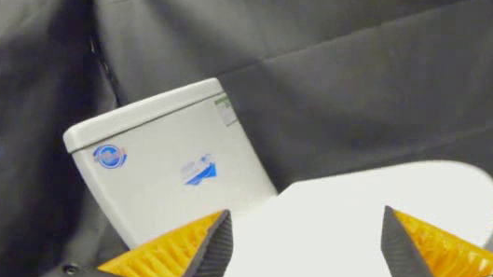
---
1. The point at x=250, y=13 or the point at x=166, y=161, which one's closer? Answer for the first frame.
the point at x=166, y=161
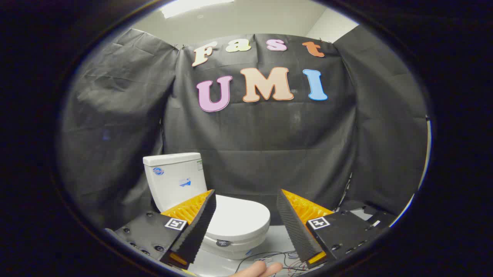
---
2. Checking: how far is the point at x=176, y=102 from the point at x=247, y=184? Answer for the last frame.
0.959 meters
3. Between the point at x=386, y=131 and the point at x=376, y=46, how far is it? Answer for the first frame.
0.244 meters
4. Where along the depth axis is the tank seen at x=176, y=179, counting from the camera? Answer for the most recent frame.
0.533 meters
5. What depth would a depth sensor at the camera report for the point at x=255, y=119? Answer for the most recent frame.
0.822 meters
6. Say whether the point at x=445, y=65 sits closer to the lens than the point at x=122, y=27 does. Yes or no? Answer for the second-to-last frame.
yes
